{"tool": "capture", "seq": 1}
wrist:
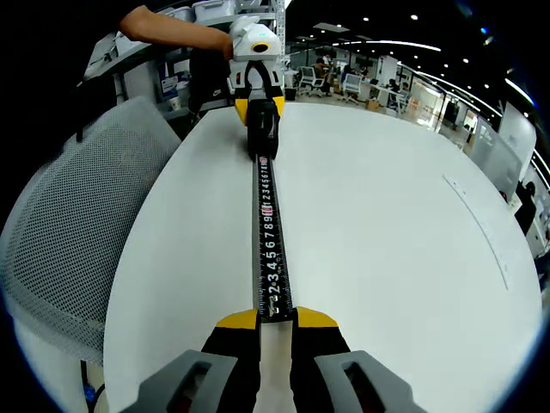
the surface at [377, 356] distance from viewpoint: 0.10 m
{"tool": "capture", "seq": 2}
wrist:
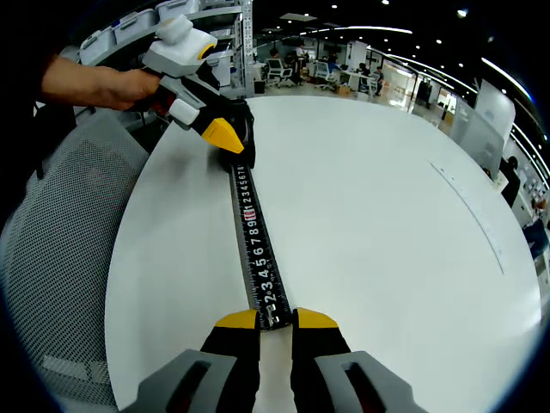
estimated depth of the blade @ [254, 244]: 0.15 m
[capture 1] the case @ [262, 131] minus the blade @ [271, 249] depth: 0.08 m
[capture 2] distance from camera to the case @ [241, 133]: 0.19 m
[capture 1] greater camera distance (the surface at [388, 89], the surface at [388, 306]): The surface at [388, 89]
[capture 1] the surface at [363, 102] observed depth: 3.55 m
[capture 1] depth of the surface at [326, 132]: 0.35 m
